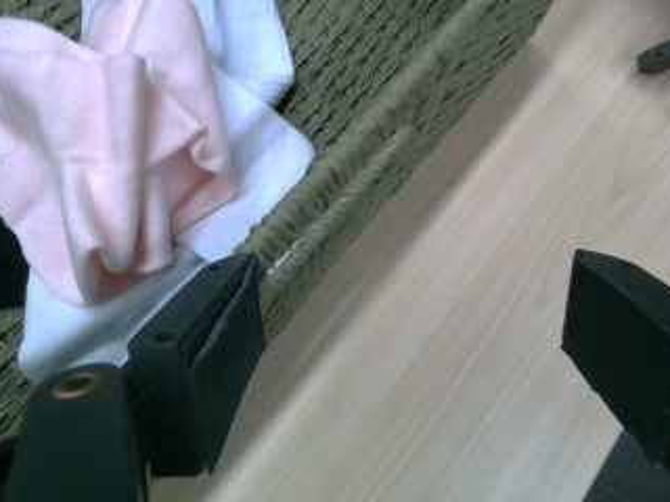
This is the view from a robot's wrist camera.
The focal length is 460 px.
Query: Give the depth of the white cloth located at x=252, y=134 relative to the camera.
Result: Approximately 22.5 centimeters
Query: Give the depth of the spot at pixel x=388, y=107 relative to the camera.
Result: Approximately 12.5 centimeters
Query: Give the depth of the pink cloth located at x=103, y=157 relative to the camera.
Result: Approximately 17.4 centimeters
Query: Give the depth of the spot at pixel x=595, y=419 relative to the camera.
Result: Approximately 22.5 centimeters
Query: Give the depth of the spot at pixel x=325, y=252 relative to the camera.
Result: Approximately 18.9 centimeters
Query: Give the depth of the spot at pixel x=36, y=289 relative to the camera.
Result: Approximately 18.7 centimeters
